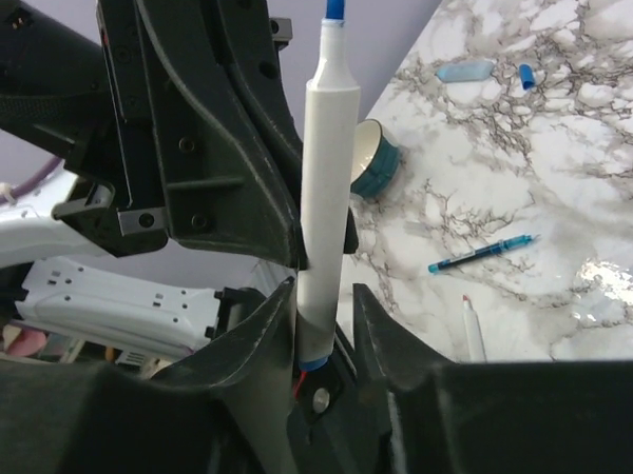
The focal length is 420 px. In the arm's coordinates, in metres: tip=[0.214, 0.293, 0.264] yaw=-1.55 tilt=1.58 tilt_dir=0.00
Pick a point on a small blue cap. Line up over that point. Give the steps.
Small blue cap: pixel (525, 77)
Where the gripper would land: (323, 293)
Offset right in the picture ~ 0.070 m
Offset up in the picture ~ 0.352 m
Picture right, in the arm's axes = (cos(yaw), sin(yaw)) = (cos(-1.55), sin(-1.55)) = (0.021, -1.000)
Picture up, in the arm's axes = (-sin(yaw), cos(yaw)) = (1.000, 0.021)
Move = offset right * picture right + offset up * picture up = 0.070 * (0.021, -1.000) + 0.352 * (1.000, 0.021) = (0.353, -0.063) m
New position = tip + move = (0.214, 0.293) + (0.353, -0.063) = (0.567, 0.230) m
Length of the move = sqrt(0.353**2 + (-0.063)**2) = 0.359 m
Lined up before moving (within 0.02 m)? 0.359 >= 0.02, so no
